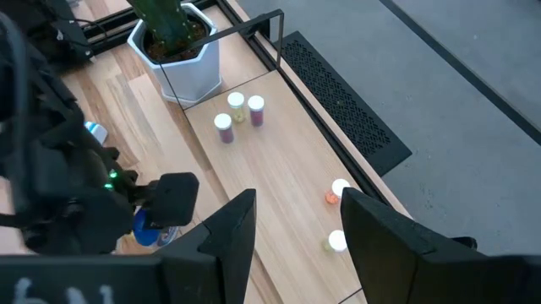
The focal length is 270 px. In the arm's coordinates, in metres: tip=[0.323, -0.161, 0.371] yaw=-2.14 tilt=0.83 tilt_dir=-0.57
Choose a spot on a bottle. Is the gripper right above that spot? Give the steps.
Bottle: pixel (235, 98)
Going straight down, the gripper lands at: (278, 266)
Gap right in the picture ≈ -0.070 m
Gap up in the picture ≈ 0.247 m
Picture right, in the arm's axes = (cos(yaw), sin(yaw)) = (cos(-2.14), sin(-2.14)) = (-0.539, -0.842)
Picture up, in the arm's axes = (-sin(yaw), cos(yaw)) = (0.842, -0.539)
Move = gap right × picture right + gap up × picture up = -0.070 × (-0.539, -0.842) + 0.247 × (0.842, -0.539) = (0.246, -0.074) m
New position = tip + move = (0.323, -0.161) + (0.246, -0.074) = (0.569, -0.235) m
Distance to move = √(0.246² + (-0.074)²) = 0.257 m
Lined up (within 0.02 m)? 0.257 ≥ 0.02, so no
